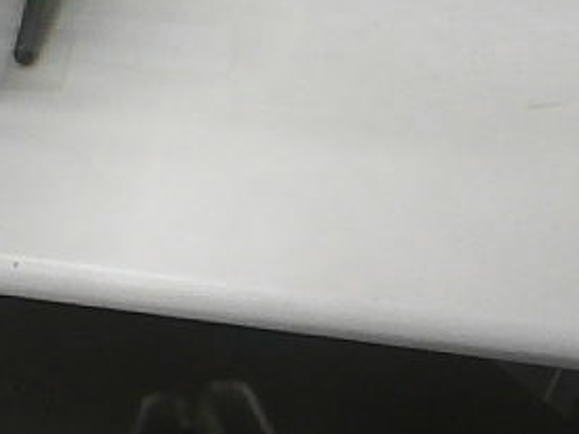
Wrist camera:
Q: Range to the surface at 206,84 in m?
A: 0.488 m
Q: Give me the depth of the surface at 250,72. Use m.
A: 0.496 m
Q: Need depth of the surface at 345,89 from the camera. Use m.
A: 0.495 m
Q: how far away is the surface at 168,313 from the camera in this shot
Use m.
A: 0.427 m
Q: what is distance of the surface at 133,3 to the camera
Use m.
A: 0.515 m
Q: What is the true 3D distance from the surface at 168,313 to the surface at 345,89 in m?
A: 0.144 m
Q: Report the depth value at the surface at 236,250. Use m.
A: 0.436 m
